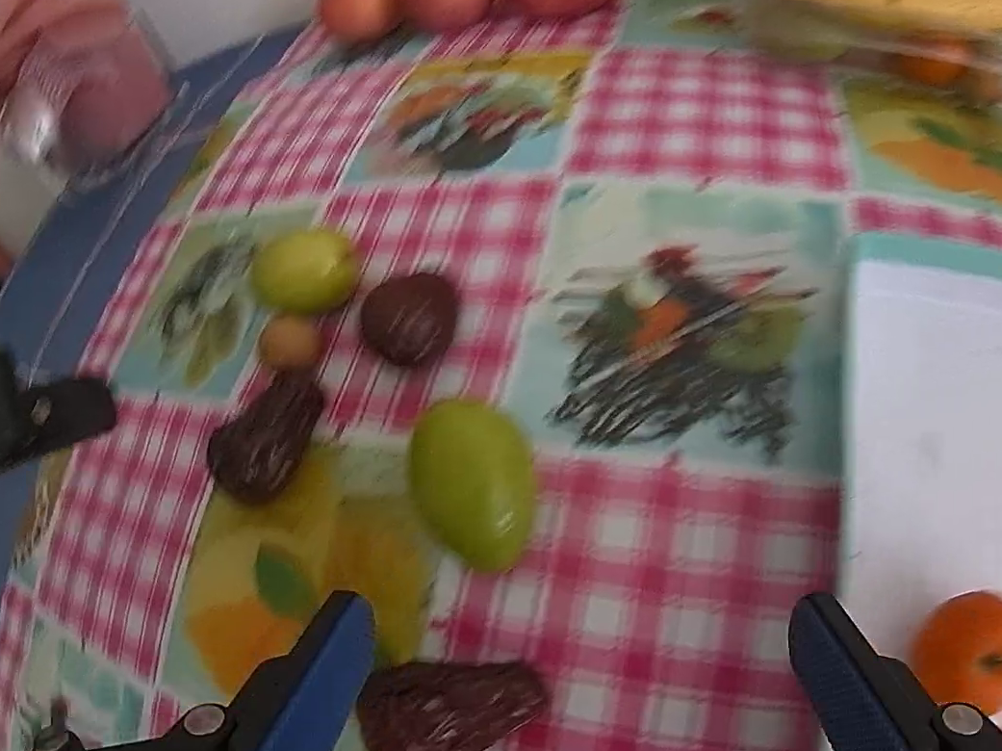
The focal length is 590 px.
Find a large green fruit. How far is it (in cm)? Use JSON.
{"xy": [471, 457], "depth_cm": 16.4}
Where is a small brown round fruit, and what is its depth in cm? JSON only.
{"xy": [289, 340], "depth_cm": 21.4}
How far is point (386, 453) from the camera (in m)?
0.21
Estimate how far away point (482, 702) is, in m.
0.15
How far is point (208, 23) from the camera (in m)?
0.41
